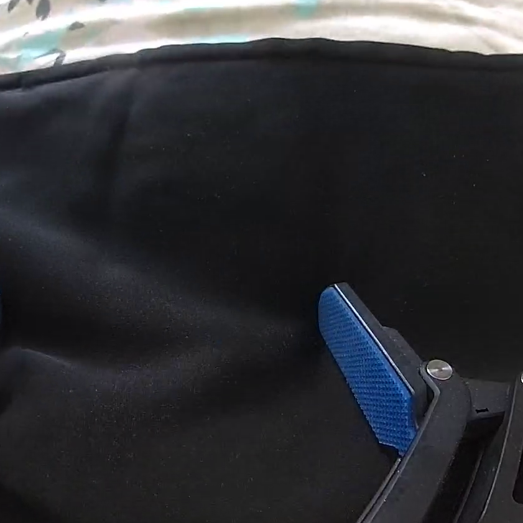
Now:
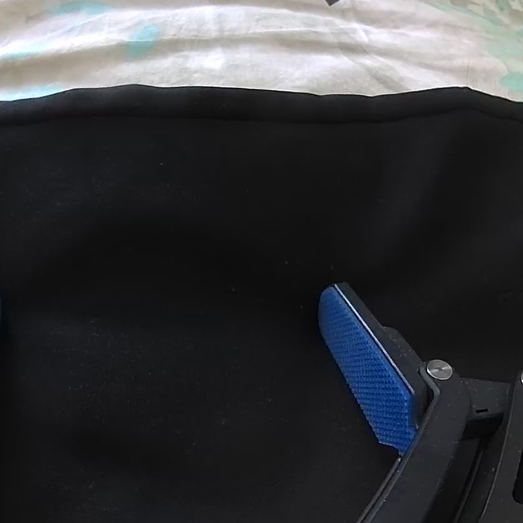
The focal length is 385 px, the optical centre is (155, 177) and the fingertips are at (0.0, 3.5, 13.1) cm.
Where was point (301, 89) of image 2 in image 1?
[435, 45]
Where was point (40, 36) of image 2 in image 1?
out of view
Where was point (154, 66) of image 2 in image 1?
[322, 25]
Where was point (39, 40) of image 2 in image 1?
out of view
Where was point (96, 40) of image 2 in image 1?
[269, 0]
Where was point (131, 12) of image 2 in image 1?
out of view
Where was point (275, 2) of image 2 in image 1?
out of view
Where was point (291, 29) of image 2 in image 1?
[419, 1]
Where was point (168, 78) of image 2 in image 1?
[334, 32]
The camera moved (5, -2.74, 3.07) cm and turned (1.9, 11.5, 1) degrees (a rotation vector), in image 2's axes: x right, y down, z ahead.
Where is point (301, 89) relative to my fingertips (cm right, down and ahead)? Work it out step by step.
Match in image 1: (435, 45)
Lens distortion: too large to triangulate
Depth ≈ 14.8 cm
Right of the camera ≈ 6.0 cm
Down from the camera ≈ -3.6 cm
Offset = (right, down, depth) - fingertips = (6.0, -3.6, 14.8) - (0.0, 3.5, 13.1) = (6.0, -7.1, 1.7) cm
Is that point where the fingertips would close? no
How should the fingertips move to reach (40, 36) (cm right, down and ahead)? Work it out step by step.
Match in image 1: out of view, so can't triangulate
Depth ≈ 18.3 cm
Right of the camera ≈ -6.0 cm
Down from the camera ≈ -7.3 cm
Offset = (right, down, depth) - fingertips = (-6.0, -7.3, 18.3) - (0.0, 3.5, 13.1) = (-6.0, -10.8, 5.2) cm
Is that point where the fingertips would close? no
